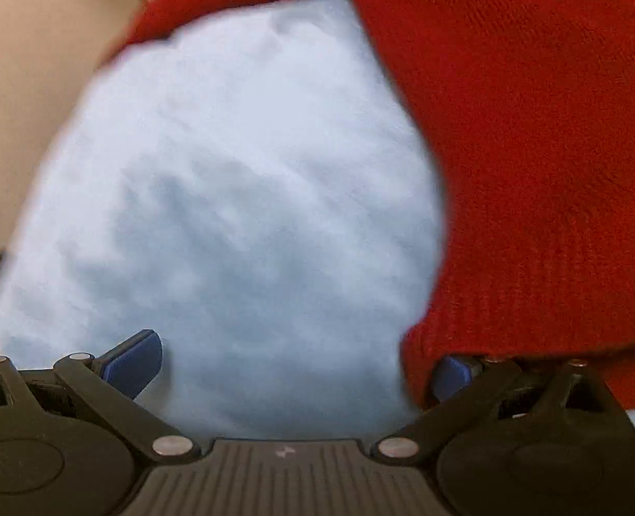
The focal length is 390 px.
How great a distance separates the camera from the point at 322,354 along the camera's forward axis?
0.426 feet

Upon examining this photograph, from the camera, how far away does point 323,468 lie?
58mm

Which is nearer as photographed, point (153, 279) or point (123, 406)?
point (123, 406)

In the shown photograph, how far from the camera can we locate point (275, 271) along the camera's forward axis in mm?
145

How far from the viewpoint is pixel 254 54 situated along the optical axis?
0.219 metres

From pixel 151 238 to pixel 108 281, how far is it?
0.028 metres

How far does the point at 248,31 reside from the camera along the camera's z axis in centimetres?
23.7

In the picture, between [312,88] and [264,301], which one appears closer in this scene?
[264,301]

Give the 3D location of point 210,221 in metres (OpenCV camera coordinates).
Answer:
(-0.046, -0.015, 0.158)

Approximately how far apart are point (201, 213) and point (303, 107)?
0.250 ft

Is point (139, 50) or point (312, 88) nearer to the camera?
point (312, 88)

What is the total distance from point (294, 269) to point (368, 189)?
46 millimetres

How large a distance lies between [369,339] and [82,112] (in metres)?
0.252

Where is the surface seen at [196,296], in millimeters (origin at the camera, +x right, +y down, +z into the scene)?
(-47, 15, 144)

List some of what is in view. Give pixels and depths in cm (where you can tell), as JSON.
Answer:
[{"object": "red knit cardigan", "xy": [558, 113]}, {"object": "light blue bed", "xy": [237, 216], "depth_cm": 15.7}]

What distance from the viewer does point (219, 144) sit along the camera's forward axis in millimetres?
180

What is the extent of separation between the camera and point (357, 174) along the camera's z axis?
0.529 ft

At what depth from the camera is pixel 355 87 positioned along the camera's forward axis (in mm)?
190
